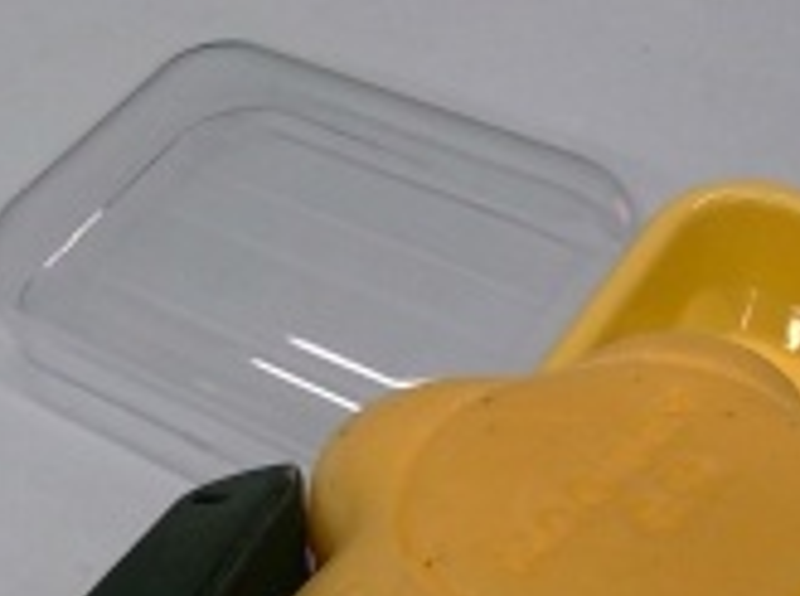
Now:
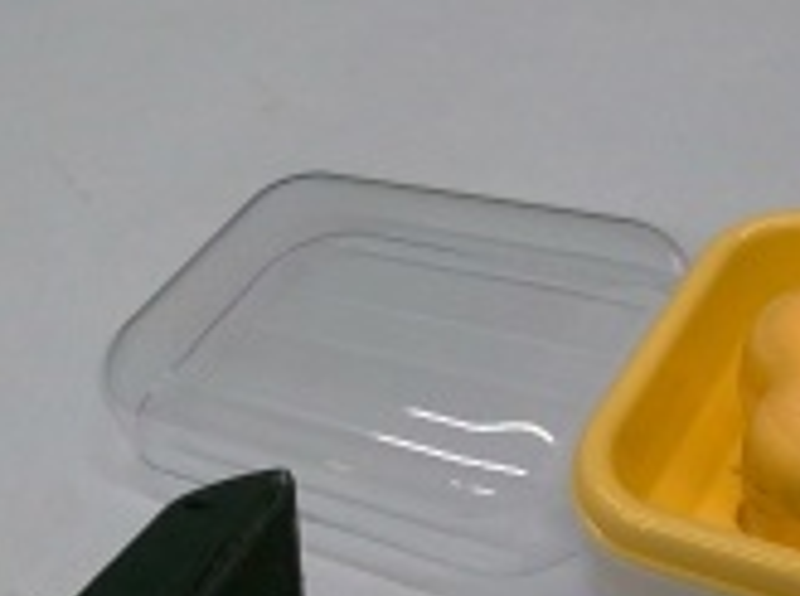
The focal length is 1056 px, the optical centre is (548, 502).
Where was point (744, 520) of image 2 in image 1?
hidden
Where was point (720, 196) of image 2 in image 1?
[677, 129]
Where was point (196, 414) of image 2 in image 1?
[87, 308]
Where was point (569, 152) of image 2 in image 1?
[523, 50]
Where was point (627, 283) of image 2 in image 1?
[569, 218]
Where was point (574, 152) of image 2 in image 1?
[528, 51]
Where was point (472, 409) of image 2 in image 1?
[390, 343]
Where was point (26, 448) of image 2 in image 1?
out of view
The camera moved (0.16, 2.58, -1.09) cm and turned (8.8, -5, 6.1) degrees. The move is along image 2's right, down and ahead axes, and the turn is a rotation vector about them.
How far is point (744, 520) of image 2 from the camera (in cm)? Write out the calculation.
Match in image 1: hidden, so can't triangulate
Estimated depth ≈ 18.9 cm
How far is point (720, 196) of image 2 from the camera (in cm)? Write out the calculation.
Match in image 1: (677, 129)
Lens distortion: small
Corrected for the turn = (677, 129) rotated by (-8.8, 5, -6.1) degrees = (733, 284)
Shift in y = 284 − 196 = 88 px
Pixels from centre = 284 − 502 = -218 px
Depth = (focal length × move down − pixels from centre × move ahead) ÷ shift = (1056 × 2.58 − (-218) × (-1.09)) ÷ 88 = (2724.48 − 237.62) ÷ 88 = 2486.86 ÷ 88 = 28.3 cm
